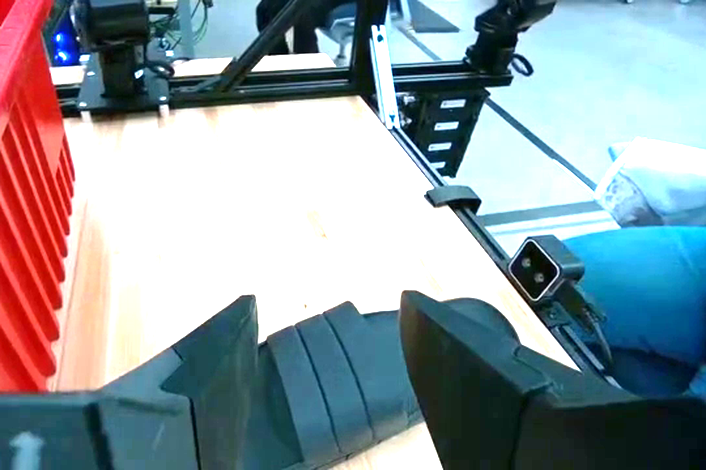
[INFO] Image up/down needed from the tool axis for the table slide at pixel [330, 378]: down
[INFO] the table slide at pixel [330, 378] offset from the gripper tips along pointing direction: 131 millimetres
